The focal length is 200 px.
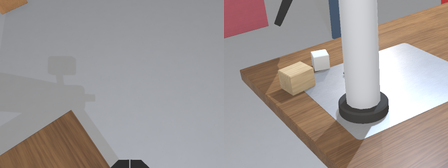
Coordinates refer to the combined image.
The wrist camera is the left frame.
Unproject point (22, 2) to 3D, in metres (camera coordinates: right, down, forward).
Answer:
(-0.741, -0.683, 1.825)

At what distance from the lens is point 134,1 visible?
5.729 feet

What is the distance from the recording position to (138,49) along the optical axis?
1.480 m

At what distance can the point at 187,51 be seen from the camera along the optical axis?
1427mm

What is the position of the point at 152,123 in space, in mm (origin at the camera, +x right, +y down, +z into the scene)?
(243, 237, 1184)

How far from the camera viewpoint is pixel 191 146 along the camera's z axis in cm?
109.1

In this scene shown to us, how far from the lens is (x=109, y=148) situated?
44.86 inches

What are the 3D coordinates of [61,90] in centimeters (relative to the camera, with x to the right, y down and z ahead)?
(-33.0, 4.4, 137.0)

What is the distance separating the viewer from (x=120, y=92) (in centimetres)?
131.5

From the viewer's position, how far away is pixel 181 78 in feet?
4.323

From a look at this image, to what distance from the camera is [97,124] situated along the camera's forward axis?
48.01 inches

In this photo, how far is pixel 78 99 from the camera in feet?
4.329
